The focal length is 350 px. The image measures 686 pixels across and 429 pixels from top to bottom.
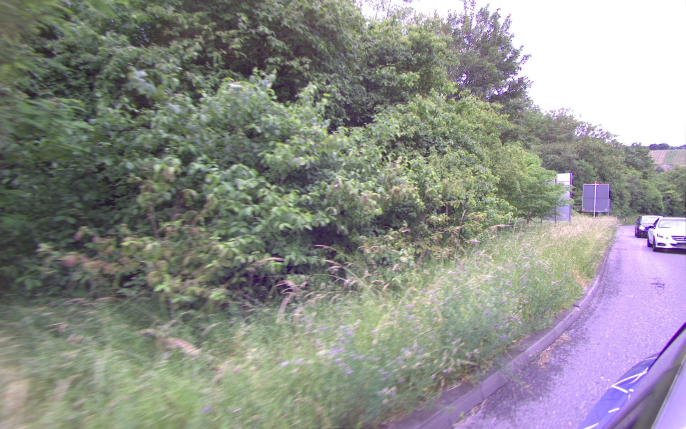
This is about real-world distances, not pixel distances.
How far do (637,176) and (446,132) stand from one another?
3402 inches

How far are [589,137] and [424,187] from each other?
6830 cm

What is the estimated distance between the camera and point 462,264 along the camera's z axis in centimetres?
744

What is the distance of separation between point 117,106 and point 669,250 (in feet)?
64.2

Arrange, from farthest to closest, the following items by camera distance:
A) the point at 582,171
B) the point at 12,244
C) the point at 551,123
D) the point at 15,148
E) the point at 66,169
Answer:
the point at 551,123 → the point at 582,171 → the point at 66,169 → the point at 12,244 → the point at 15,148

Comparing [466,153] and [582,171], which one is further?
[582,171]

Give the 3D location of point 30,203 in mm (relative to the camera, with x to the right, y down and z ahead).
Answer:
(-3845, -80, 4427)

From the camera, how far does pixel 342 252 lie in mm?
4689

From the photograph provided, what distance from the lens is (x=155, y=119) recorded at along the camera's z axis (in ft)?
14.0

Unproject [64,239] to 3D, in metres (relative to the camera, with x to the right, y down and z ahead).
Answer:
(-3.11, 0.32, 4.04)

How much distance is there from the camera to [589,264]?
7780mm

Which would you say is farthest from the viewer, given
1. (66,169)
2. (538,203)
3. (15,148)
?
(538,203)

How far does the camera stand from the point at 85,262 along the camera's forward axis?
2671 mm

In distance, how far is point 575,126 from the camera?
56851 mm

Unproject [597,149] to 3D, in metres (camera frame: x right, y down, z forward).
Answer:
(40.27, -9.05, 55.08)

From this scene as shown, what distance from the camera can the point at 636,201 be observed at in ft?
237

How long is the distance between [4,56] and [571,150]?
5768 centimetres

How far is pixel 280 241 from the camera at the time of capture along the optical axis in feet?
13.4

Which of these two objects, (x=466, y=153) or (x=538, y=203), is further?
(x=538, y=203)

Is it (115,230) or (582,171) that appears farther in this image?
(582,171)

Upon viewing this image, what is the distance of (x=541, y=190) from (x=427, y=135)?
12.4 m

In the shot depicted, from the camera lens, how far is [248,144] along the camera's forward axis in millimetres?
4630

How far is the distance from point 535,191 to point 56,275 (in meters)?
16.9
